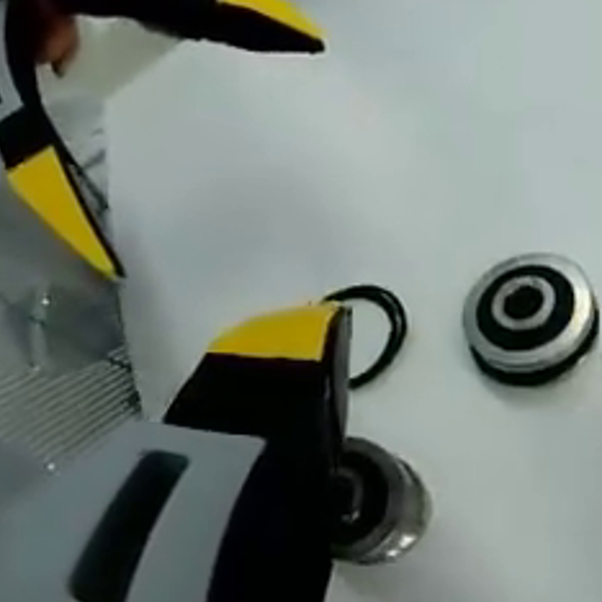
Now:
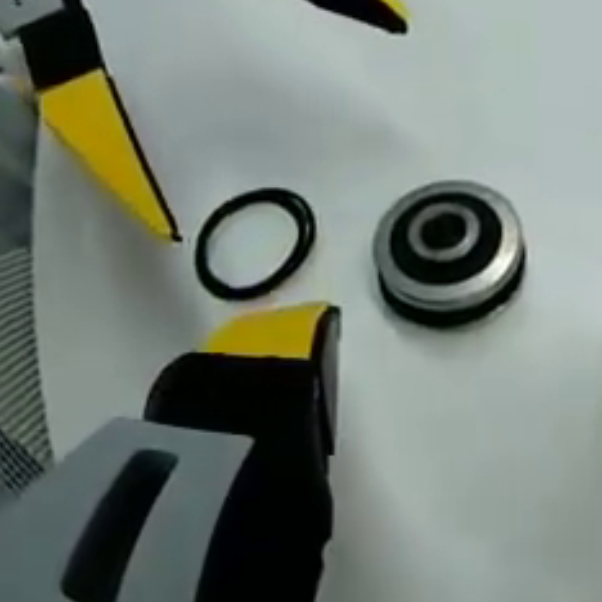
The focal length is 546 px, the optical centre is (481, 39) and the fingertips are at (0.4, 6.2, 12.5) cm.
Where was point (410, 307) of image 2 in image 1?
[501, 372]
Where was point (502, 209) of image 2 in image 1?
[572, 273]
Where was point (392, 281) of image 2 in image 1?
[483, 352]
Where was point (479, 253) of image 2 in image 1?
[557, 316]
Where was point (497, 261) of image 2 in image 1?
[574, 320]
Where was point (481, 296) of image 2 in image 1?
[564, 354]
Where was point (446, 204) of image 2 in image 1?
[522, 278]
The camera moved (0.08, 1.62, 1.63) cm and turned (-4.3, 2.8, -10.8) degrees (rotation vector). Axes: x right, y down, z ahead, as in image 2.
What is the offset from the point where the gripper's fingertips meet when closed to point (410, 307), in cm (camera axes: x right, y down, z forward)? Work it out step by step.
Same point in image 1: (501, 372)
Lens distortion: too large to triangulate
Depth ≈ 13.4 cm
Right of the camera ≈ -1.9 cm
Down from the camera ≈ 7.2 cm
From the fingertips = (right, down, depth) - fingertips = (-1.9, 7.2, 13.4) - (0.4, 6.2, 12.5) = (-2.3, 1.0, 0.9) cm
Between the fingers? maybe
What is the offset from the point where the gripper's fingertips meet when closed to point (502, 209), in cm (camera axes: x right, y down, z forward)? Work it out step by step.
Same point in image 1: (572, 273)
Lens distortion: too large to triangulate
Depth ≈ 14.7 cm
Right of the camera = (x - centre x) * depth / focal length = (502 - 481) * 14.7 / 546 = 0.6 cm
Down from the camera = (y - centre y) * depth / focal length = (209 - 39) * 14.7 / 546 = 4.6 cm
From the fingertips = (right, down, depth) - fingertips = (0.6, 4.6, 14.7) - (0.4, 6.2, 12.5) = (0.2, -1.6, 2.2) cm
Between the fingers? no
